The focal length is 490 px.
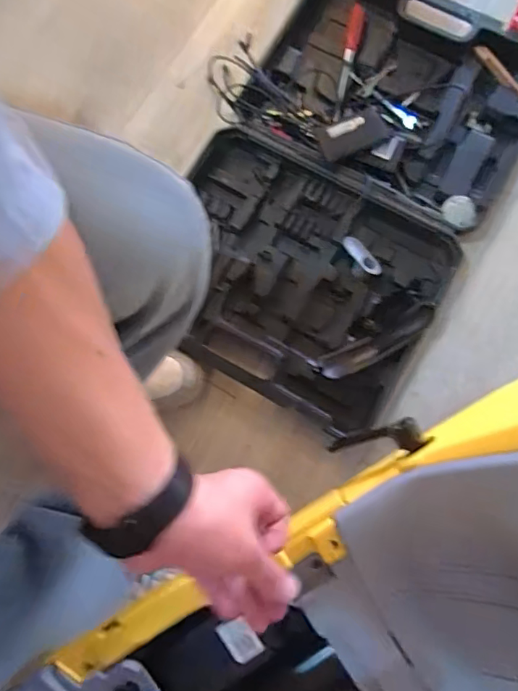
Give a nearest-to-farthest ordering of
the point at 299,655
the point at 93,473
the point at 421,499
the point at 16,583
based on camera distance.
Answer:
the point at 93,473 < the point at 421,499 < the point at 299,655 < the point at 16,583

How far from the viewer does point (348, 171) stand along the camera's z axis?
26.87 inches

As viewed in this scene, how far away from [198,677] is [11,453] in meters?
0.498

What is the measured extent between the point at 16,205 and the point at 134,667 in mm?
366

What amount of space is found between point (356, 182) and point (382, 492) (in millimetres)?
457

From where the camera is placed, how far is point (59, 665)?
0.425m

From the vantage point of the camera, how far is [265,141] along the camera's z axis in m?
0.722

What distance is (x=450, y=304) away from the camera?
0.667m

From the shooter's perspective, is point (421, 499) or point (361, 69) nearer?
point (421, 499)

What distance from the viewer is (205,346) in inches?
27.05

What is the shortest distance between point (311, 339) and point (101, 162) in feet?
1.405

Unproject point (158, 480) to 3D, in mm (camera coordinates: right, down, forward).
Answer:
(-53, 74, 283)

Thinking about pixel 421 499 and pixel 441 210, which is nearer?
pixel 421 499

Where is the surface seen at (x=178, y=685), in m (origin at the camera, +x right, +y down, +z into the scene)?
(-0.064, 0.285, 0.430)

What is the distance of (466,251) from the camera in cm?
66.0

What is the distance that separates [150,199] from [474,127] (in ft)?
1.894

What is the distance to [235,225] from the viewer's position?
73.2cm

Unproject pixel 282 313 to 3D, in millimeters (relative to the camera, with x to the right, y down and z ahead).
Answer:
(39, -46, 701)

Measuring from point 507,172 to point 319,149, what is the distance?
0.274 metres

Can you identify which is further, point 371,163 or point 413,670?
point 371,163

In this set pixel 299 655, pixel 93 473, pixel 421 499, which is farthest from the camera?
pixel 299 655

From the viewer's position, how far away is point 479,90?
0.688 metres

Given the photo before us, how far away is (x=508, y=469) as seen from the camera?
313mm
